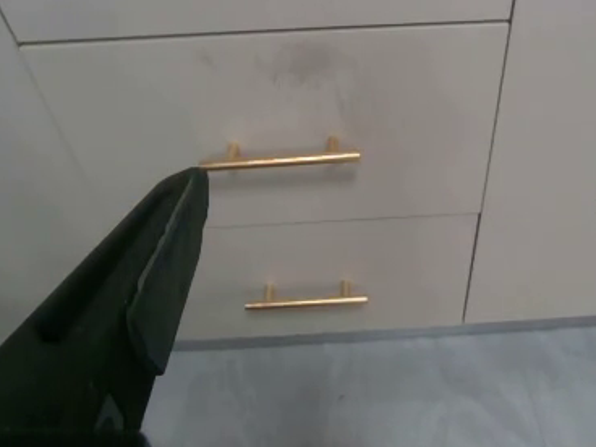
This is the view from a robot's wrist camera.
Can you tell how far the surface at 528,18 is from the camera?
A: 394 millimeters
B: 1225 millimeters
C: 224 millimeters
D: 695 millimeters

A

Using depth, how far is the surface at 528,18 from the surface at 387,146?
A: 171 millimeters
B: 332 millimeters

A

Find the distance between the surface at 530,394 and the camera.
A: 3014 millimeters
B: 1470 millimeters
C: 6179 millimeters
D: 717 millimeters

D

